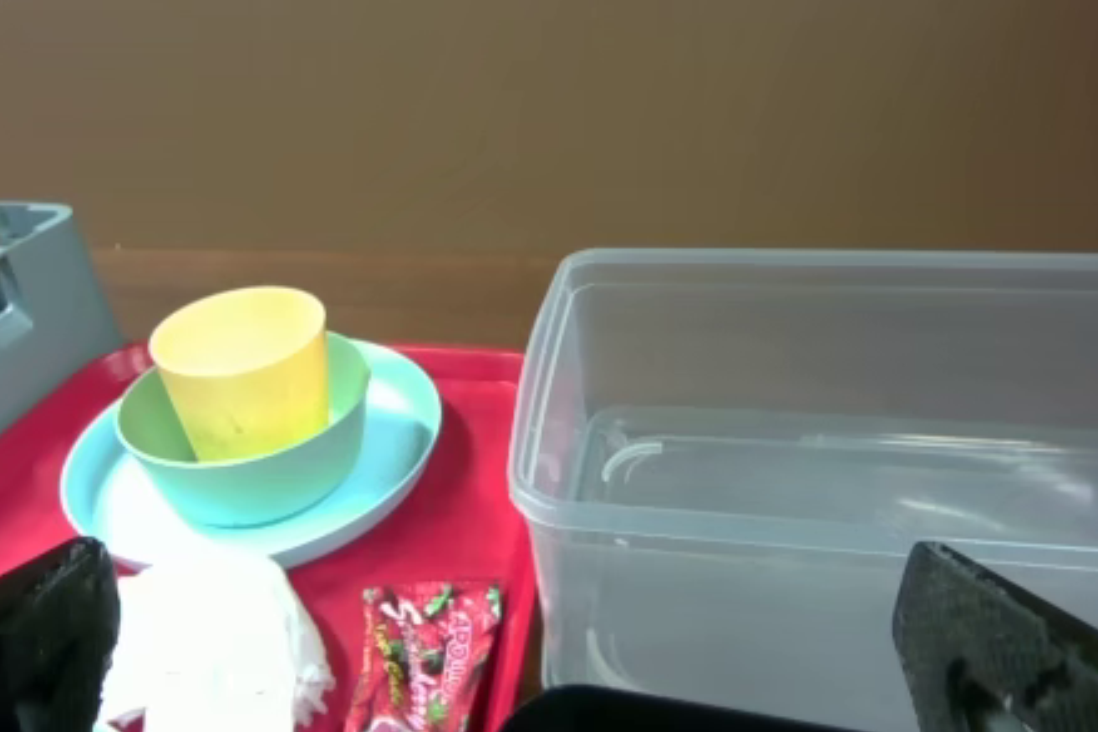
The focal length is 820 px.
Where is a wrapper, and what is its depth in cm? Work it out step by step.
Location: (434, 660)
Endpoints: (364, 656), (490, 656)
Apparent span = 490 − 364 = 126 px
Real span ≈ 4.6 cm
Depth = focal length × real span / apparent span = 820 × 4.6 / 126 = 29.9 cm
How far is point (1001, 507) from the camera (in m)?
0.351
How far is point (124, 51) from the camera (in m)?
0.635
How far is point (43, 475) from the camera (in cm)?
41.6
